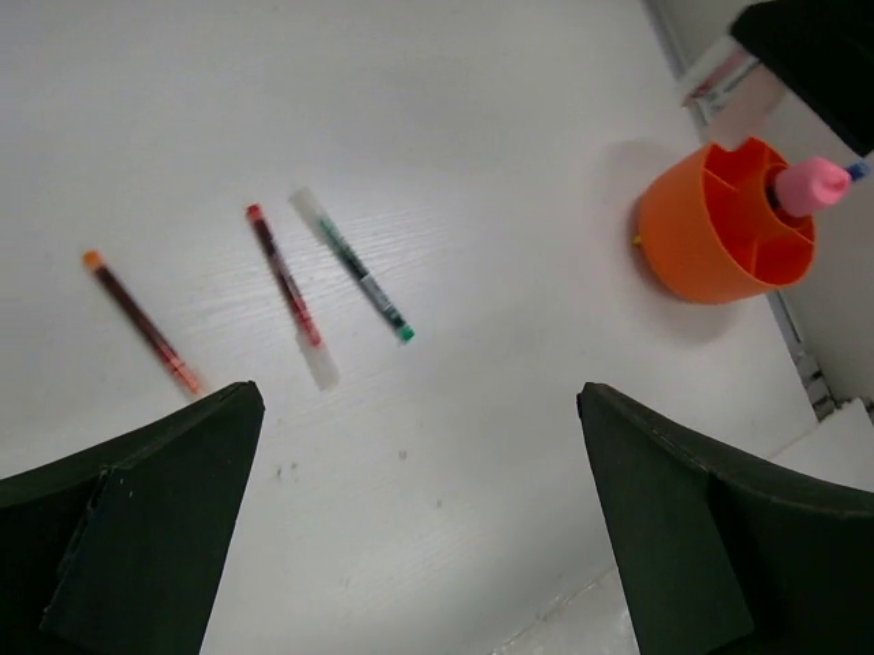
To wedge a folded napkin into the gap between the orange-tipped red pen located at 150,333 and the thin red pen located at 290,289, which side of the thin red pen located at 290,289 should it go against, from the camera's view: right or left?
left
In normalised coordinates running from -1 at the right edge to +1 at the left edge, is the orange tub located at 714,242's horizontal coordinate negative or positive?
negative
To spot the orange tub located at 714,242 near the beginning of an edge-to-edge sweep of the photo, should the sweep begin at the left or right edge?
right
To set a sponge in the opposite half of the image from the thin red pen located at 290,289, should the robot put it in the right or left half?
right
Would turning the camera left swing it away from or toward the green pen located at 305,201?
toward
